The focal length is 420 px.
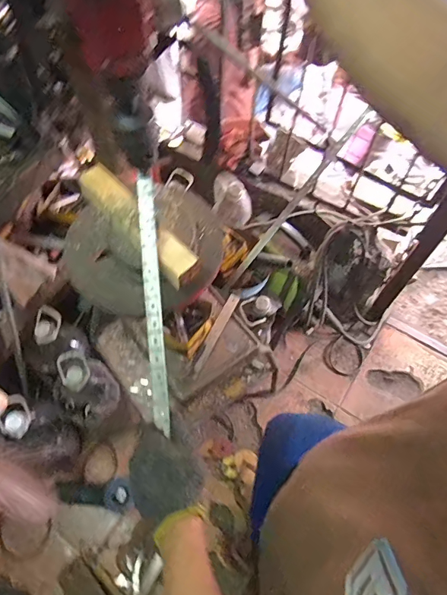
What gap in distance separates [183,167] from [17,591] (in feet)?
4.294

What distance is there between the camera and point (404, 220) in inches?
48.97

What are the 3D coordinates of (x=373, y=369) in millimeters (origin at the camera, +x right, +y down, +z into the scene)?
(525, 251, 1477)

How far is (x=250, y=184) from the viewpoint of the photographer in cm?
131.1

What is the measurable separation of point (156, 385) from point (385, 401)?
3.631 feet

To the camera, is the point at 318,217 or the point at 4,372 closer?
the point at 4,372

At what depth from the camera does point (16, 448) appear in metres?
1.115

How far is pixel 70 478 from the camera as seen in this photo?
120.7 centimetres

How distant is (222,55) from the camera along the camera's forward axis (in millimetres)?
1213

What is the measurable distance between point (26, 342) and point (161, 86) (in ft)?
2.480

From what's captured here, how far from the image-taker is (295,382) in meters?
1.455

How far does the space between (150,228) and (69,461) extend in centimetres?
94.1

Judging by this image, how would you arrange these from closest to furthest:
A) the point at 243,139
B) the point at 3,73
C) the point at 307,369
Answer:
1. the point at 3,73
2. the point at 243,139
3. the point at 307,369

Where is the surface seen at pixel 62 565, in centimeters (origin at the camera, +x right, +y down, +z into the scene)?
(-44.1, 73.4, 115.7)

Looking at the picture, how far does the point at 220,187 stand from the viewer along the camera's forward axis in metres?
1.290

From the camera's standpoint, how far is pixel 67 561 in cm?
115.9

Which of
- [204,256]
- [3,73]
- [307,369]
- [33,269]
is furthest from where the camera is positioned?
[307,369]

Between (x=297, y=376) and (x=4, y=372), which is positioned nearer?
(x=4, y=372)

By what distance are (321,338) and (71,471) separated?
92.8 cm

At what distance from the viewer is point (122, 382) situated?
1.222 meters

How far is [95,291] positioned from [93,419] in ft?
2.341

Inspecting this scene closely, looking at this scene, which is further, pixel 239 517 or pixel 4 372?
pixel 239 517

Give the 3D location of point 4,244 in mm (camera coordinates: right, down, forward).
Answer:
(-527, -127, 1014)
